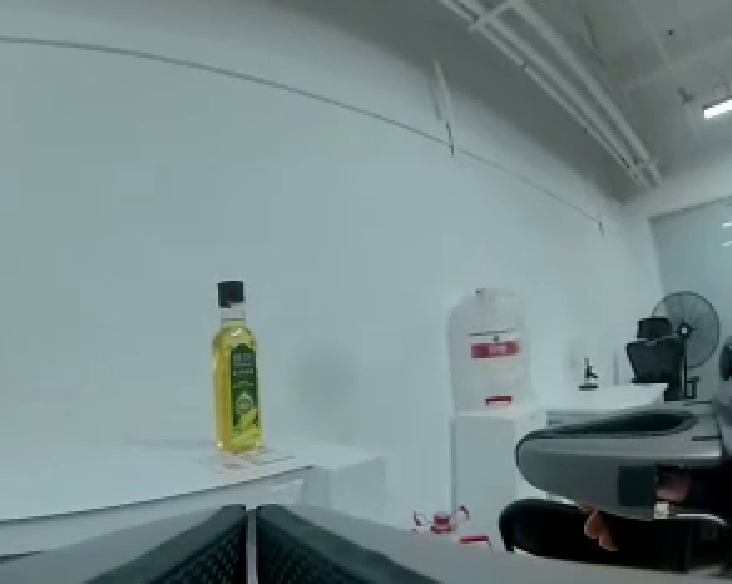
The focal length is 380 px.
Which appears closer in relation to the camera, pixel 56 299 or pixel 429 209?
pixel 56 299

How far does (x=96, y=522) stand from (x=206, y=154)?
109.3 centimetres

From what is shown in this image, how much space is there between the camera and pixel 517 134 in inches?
106.36

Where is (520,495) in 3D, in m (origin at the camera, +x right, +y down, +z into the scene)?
(0.625, 0.749, 1.371)

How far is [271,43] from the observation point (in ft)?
4.478

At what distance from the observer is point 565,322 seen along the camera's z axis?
103.01 inches

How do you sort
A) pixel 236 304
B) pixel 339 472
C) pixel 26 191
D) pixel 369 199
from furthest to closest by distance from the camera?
pixel 369 199
pixel 26 191
pixel 236 304
pixel 339 472

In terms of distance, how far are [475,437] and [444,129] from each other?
1.521 metres

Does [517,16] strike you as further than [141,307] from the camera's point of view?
Yes

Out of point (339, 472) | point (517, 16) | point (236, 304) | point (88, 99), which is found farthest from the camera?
point (517, 16)

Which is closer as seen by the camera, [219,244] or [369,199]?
[219,244]

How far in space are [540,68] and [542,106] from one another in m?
1.098

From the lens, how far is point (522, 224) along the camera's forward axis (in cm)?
240.0

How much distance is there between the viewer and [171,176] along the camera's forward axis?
3.187ft

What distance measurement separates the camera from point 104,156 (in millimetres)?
842

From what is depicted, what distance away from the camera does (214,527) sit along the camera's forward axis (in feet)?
0.266

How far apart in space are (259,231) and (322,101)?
2.247 feet

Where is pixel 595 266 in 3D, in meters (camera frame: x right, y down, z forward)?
(2.016, -0.234, 3.316)

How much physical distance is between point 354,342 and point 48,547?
114.6 centimetres

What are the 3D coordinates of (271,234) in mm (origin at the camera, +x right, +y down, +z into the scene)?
(-287, -185, 1161)

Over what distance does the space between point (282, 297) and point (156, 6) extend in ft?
3.790

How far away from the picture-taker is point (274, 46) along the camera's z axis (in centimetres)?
136.7

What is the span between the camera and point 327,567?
0.072 m
